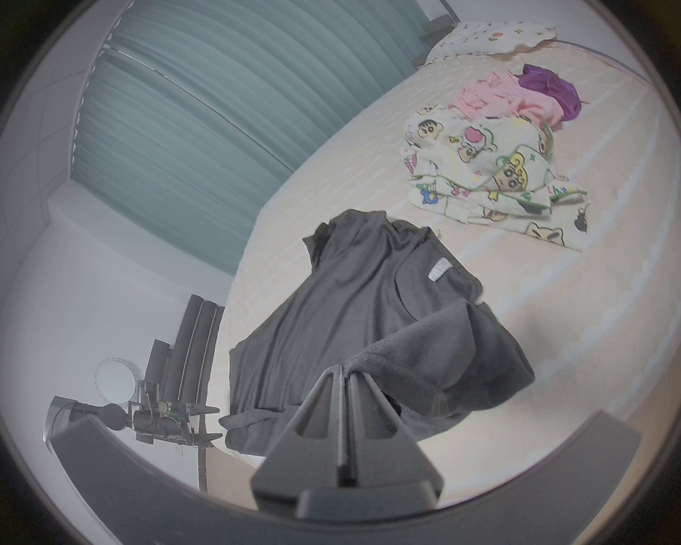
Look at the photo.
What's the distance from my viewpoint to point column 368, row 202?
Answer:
Approx. 383 millimetres
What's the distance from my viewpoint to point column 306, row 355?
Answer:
Approx. 291 millimetres
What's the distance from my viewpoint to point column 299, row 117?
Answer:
Approx. 1131 millimetres
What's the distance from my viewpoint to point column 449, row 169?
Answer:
Approx. 209 millimetres
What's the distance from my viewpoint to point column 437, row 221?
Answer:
Approx. 245 millimetres
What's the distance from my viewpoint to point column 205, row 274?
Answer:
Approx. 2098 millimetres
